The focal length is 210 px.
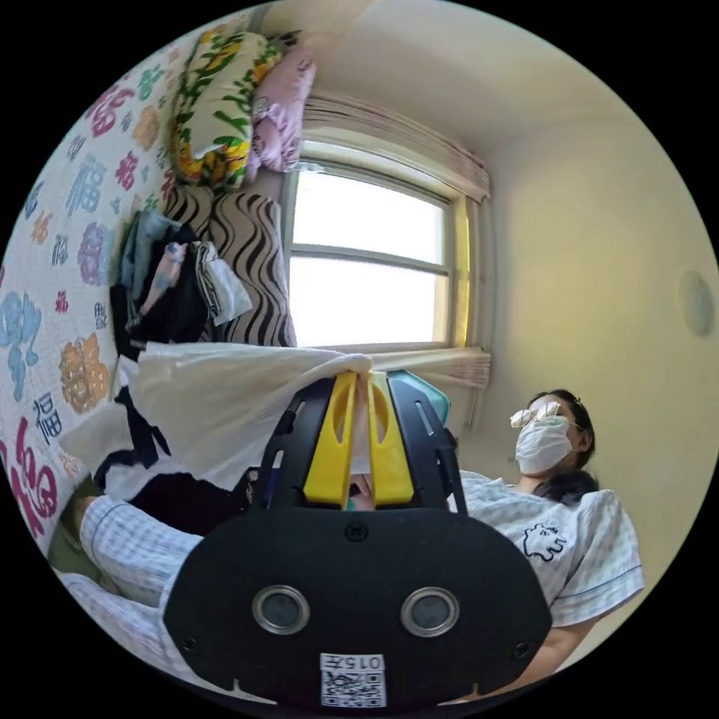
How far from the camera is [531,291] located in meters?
1.66

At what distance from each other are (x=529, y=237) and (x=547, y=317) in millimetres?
884

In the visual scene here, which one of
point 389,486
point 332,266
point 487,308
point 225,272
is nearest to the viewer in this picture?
point 389,486

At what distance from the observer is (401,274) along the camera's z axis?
1.87 meters

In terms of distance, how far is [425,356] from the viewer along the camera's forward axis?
1.72 meters

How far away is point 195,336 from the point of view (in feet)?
2.21

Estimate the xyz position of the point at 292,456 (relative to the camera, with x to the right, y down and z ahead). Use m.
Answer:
(-0.026, 0.034, 0.072)

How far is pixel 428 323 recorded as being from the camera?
6.998ft

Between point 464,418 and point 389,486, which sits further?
point 464,418

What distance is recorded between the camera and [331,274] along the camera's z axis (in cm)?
159.7

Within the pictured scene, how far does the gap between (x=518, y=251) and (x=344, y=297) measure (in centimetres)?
195.8

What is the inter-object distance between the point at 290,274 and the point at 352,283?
511 mm

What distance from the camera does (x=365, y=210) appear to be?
1.60 meters

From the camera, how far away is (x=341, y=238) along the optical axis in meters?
1.57

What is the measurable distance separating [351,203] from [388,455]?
6.796 ft

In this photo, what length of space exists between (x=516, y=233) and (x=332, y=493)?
278.6 cm

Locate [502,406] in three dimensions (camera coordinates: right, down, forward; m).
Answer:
(1.588, 0.456, 2.057)

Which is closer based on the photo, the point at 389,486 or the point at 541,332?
the point at 389,486

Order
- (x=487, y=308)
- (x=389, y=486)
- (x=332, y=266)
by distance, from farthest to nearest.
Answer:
(x=487, y=308)
(x=332, y=266)
(x=389, y=486)

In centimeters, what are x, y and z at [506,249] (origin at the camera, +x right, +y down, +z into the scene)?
(163.0, -131.6, 182.5)

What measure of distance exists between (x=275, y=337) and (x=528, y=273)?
7.846 feet

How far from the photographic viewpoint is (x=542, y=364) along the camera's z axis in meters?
1.61

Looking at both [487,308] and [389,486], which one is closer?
[389,486]
